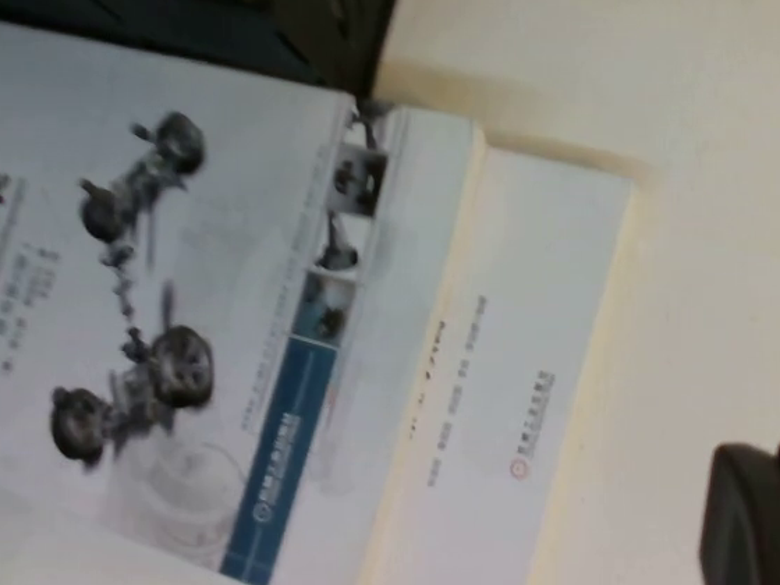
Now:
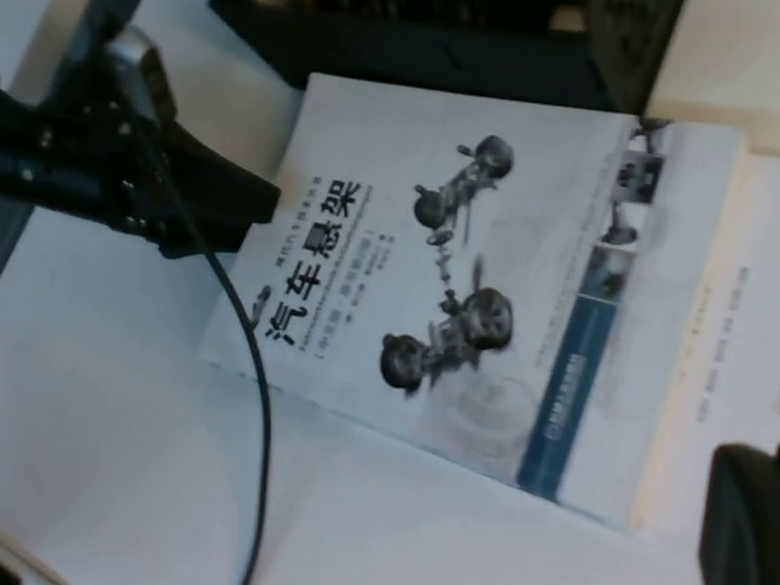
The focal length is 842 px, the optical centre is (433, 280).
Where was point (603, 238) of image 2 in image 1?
[319, 262]
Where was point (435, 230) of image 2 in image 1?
[109, 244]
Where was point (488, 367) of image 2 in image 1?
[184, 430]
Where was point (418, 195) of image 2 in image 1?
[85, 194]
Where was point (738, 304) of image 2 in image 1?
[476, 341]
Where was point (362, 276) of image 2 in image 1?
[21, 307]
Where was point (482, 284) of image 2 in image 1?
[174, 321]
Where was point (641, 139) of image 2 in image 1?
[360, 129]
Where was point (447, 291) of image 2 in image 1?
[131, 330]
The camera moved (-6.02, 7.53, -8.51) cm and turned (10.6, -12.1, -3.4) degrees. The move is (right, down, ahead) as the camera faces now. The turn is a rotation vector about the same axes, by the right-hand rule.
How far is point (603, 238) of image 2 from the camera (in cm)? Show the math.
Same point in image 1: (319, 262)
Lens distortion: small
With the camera's turn undone = (319, 262) rotated by (-10.6, 12.1, 3.4) degrees = (494, 418)
Disparity in y = 418 − 238 = 180 px
Pixels from centre = 418 − 280 = 138 px
Depth = (focal length × move down − pixels from centre × move ahead) ÷ disparity = (842 × 7.53 − 138 × (-8.51)) ÷ 180 = (6340.26 − (-1174.38)) ÷ 180 = 7514.64 ÷ 180 = 41.7 cm
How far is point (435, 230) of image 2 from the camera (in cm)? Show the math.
Same point in image 1: (109, 244)
Lens distortion: small
With the camera's turn undone = (109, 244) rotated by (-10.6, 12.1, 3.4) degrees = (297, 386)
Disparity in y = 386 − 230 = 156 px
Pixels from centre = 386 − 280 = 106 px
Depth = (focal length × move down − pixels from centre × move ahead) ÷ disparity = (842 × 7.53 − 106 × (-8.51)) ÷ 156 = (6340.26 − (-902.06)) ÷ 156 = 7242.32 ÷ 156 = 46.4 cm
